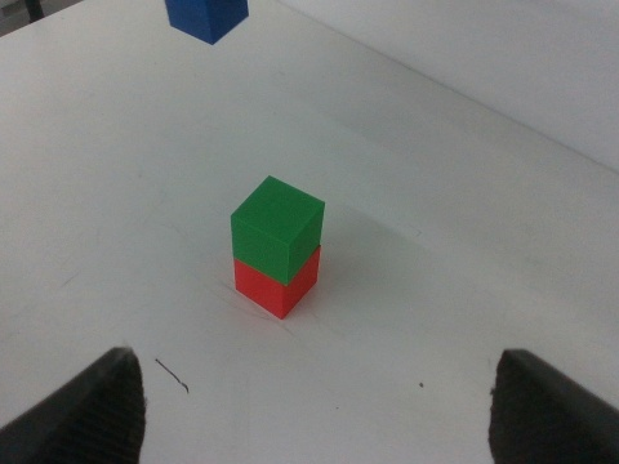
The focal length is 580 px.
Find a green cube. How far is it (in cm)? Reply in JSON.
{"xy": [279, 217], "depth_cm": 41.2}
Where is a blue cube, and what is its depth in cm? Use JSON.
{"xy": [199, 23], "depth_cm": 48.1}
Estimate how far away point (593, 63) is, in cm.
57.5
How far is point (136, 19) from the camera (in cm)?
75.4
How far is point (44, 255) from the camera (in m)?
0.506
